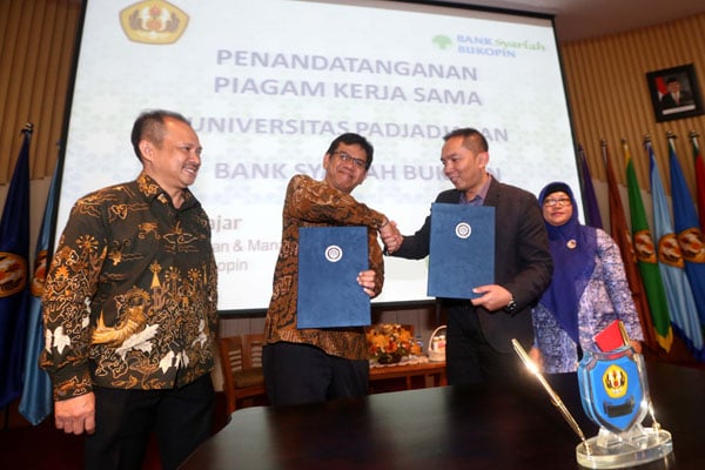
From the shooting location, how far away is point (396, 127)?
10.6 feet

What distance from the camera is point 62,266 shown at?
1145 mm

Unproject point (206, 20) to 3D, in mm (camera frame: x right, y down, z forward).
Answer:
(-1060, -1554, 3100)

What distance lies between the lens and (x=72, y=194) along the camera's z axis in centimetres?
274

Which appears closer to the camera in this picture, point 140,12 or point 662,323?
point 140,12

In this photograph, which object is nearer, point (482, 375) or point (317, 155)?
point (482, 375)

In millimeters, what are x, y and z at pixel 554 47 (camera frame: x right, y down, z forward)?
(1754, -1632, 3725)

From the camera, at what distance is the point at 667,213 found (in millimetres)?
4328

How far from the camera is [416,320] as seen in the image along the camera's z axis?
404 centimetres

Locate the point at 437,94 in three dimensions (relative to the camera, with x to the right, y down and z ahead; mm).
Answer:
(665, -1096, 3340)

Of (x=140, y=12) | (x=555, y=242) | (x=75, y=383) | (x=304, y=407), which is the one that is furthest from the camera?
(x=140, y=12)

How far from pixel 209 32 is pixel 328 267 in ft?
8.29

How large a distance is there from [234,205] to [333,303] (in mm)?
1789

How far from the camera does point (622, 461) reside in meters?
0.59

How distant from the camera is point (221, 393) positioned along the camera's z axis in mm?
3809

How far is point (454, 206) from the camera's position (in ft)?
4.73

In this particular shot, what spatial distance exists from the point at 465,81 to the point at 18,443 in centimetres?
418

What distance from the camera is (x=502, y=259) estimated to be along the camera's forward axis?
5.22ft

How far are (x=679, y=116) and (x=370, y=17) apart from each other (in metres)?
3.68

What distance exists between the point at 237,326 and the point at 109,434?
259 cm

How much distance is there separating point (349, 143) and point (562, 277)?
4.92 ft

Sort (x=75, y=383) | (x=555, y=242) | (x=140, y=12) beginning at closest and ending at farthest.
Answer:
(x=75, y=383) < (x=555, y=242) < (x=140, y=12)
